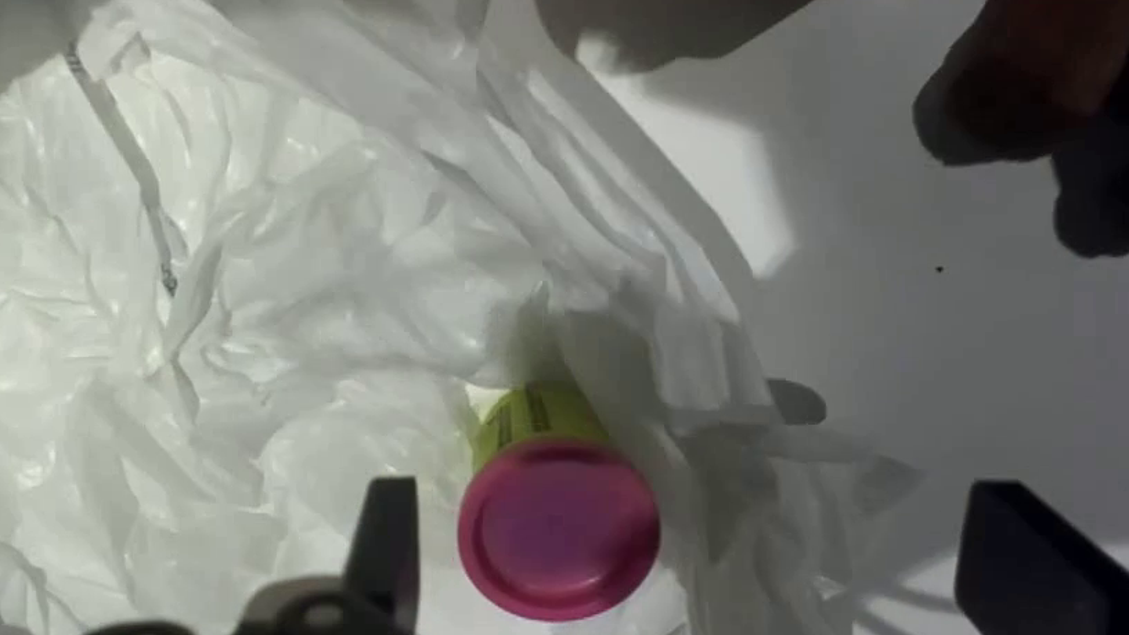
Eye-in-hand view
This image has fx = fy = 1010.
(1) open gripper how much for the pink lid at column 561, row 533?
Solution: 0.049 m
